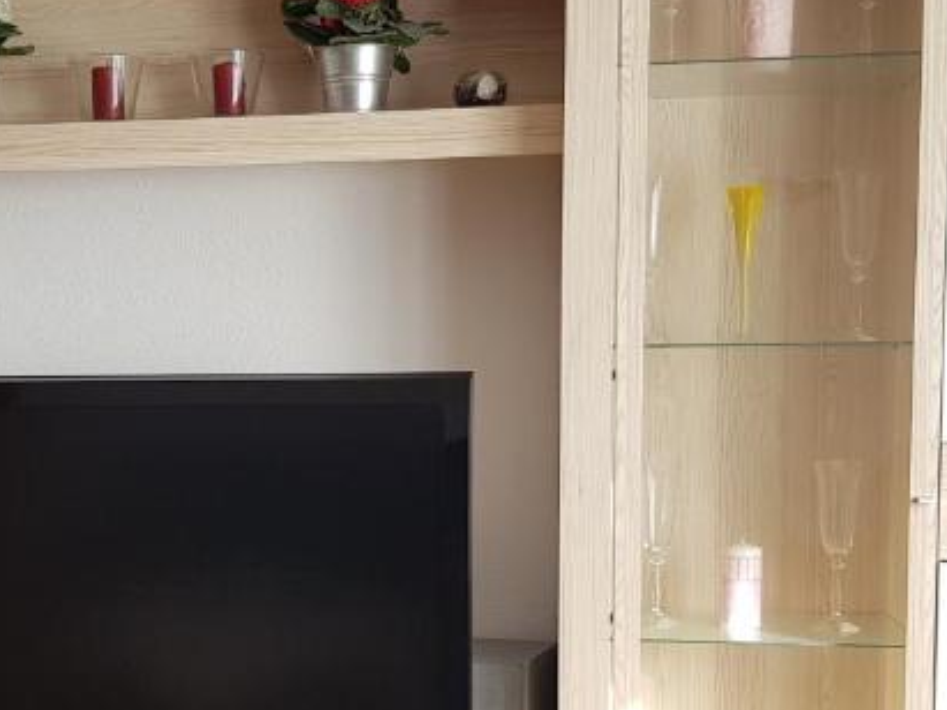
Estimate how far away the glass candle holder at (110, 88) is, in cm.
311.3
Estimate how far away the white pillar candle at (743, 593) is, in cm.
288.9
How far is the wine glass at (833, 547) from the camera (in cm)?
284.2
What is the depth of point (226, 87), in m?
3.05
